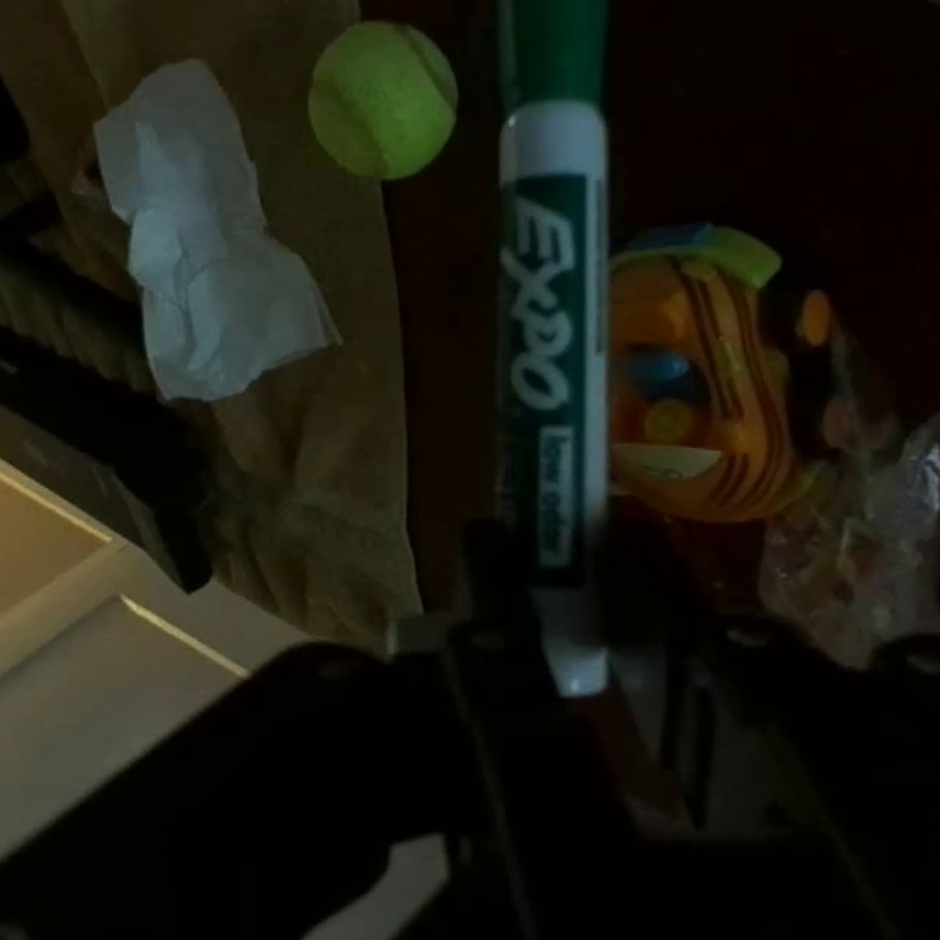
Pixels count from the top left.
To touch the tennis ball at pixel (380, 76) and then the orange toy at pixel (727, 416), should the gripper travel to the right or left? right
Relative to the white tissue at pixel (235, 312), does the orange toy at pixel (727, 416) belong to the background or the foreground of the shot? the foreground
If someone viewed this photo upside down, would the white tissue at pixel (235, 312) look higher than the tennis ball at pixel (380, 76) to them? yes
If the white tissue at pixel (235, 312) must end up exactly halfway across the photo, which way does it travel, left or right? right
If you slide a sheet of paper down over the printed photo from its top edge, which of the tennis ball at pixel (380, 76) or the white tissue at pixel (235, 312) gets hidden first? the tennis ball
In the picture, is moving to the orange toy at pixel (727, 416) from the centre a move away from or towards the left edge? away from
